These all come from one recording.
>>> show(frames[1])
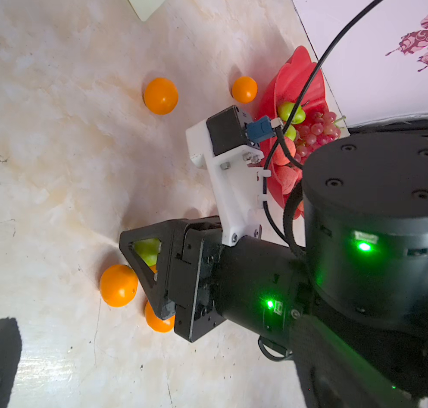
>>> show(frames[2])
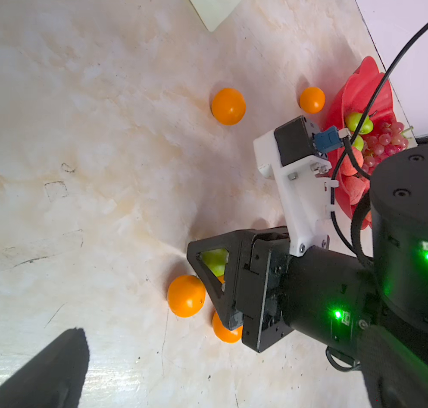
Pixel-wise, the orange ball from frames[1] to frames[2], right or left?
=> right
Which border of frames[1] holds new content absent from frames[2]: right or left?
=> right
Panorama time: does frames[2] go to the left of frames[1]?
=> yes
